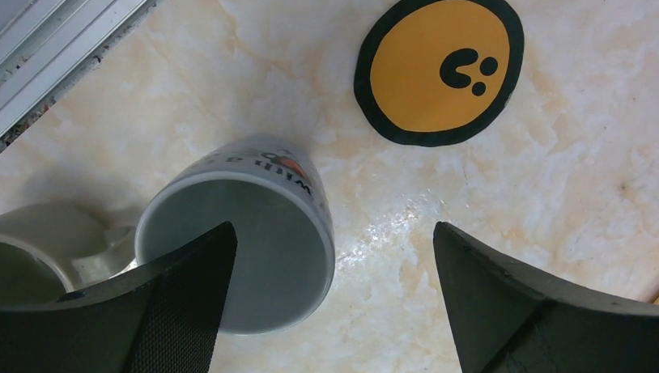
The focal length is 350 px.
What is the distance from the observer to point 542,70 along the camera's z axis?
18.9 cm

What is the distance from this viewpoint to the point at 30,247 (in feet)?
0.516

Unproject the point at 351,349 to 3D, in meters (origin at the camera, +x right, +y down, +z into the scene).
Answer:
(0.016, 0.117, 0.250)

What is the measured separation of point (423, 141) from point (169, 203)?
137mm

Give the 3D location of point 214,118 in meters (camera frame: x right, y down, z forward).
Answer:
(-0.063, -0.037, 0.192)

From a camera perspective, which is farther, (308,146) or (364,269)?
(364,269)

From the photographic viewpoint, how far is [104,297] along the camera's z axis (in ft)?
0.235

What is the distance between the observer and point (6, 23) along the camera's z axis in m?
0.175

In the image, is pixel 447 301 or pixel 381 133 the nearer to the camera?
pixel 447 301

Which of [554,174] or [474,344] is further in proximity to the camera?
[554,174]

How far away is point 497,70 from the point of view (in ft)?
0.610

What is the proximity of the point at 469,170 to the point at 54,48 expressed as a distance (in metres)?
0.234

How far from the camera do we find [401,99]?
0.190 m

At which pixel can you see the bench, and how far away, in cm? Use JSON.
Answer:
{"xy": [552, 195], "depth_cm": 21.4}

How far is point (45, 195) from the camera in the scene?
0.204 meters

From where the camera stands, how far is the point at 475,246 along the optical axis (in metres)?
0.113

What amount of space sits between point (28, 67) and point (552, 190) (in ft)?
0.992

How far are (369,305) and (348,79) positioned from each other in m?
0.148
